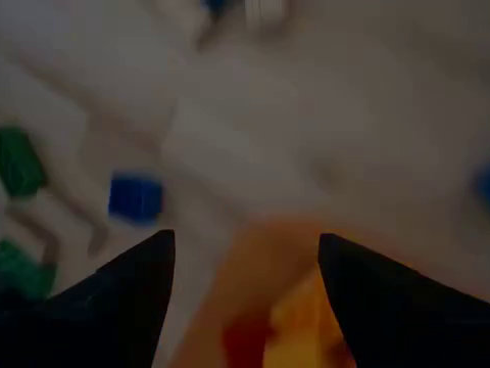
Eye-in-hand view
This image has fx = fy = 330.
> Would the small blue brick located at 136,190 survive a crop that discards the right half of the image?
yes
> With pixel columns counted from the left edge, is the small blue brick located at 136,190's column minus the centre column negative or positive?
negative
